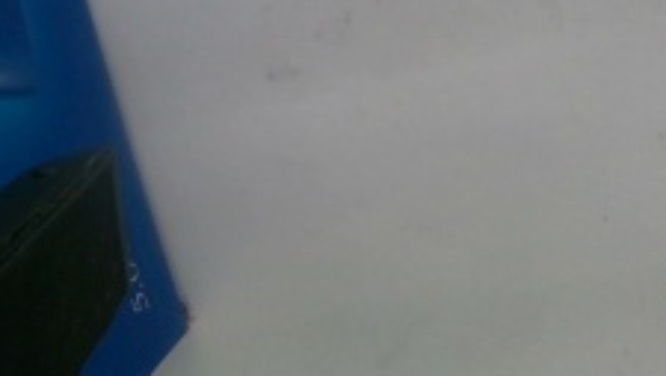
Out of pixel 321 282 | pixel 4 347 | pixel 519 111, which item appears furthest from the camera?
pixel 321 282

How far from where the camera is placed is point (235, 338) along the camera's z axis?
240mm

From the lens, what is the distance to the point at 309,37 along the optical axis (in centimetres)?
21.3

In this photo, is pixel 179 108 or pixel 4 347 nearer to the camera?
pixel 4 347

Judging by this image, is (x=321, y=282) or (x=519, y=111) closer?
(x=519, y=111)

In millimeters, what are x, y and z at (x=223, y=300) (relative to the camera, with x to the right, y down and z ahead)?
(-39, 40, 237)

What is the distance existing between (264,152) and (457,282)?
8.1 centimetres

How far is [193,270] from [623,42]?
0.166 metres

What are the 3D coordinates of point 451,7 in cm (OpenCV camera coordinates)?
(3.9, -5.9, 20.5)

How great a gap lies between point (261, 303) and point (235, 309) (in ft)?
0.034

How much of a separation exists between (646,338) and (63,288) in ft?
0.672

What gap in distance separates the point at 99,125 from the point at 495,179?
0.433 feet

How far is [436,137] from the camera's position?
21.5cm

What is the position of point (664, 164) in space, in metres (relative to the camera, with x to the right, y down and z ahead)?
(0.109, -0.008, 0.209)

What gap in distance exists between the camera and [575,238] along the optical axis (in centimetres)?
21.8

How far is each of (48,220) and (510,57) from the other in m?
0.167

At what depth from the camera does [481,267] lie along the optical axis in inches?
8.82

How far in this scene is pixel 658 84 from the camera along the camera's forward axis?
0.204m

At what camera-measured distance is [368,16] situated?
0.685ft

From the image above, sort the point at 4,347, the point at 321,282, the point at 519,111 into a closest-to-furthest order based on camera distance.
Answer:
1. the point at 4,347
2. the point at 519,111
3. the point at 321,282

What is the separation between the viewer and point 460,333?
230mm

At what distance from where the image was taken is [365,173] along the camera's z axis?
0.221m
